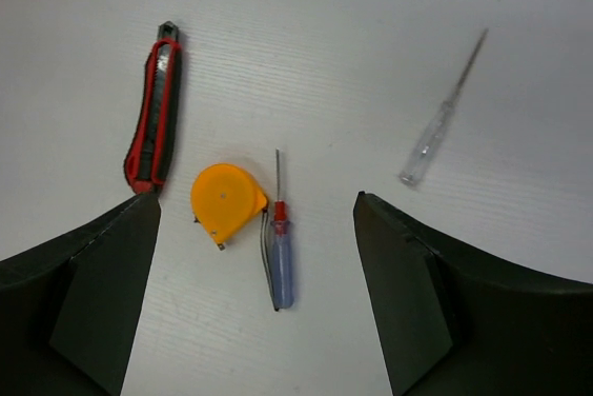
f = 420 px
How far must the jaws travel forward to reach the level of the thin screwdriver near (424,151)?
124 millimeters along the approach axis.
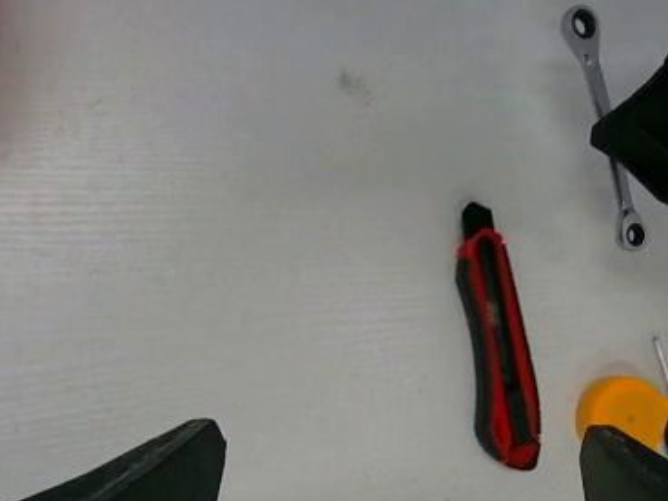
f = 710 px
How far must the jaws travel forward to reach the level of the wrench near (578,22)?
362 millimeters along the approach axis.
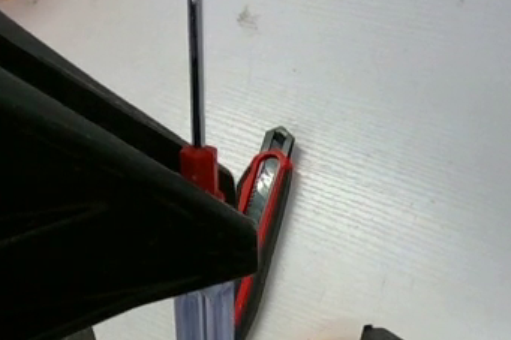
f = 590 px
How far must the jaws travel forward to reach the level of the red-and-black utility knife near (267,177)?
199 millimeters along the approach axis.
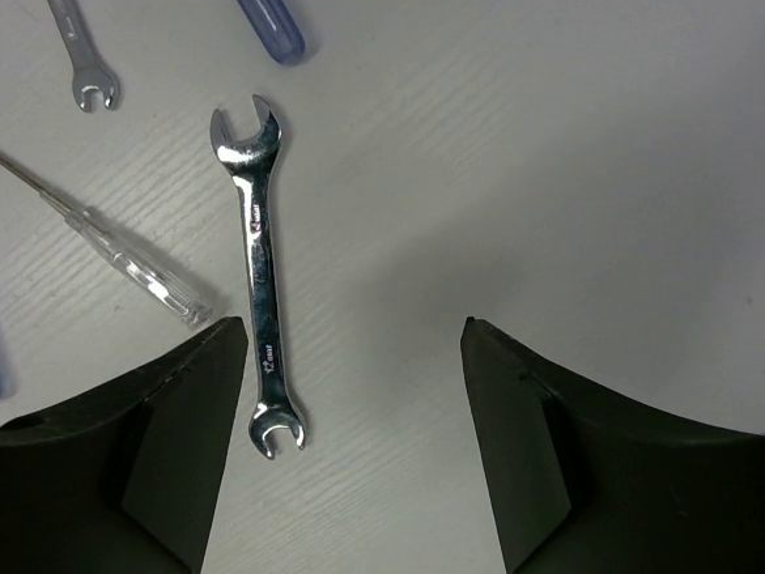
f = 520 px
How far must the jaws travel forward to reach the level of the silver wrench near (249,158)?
82 millimeters along the approach axis.
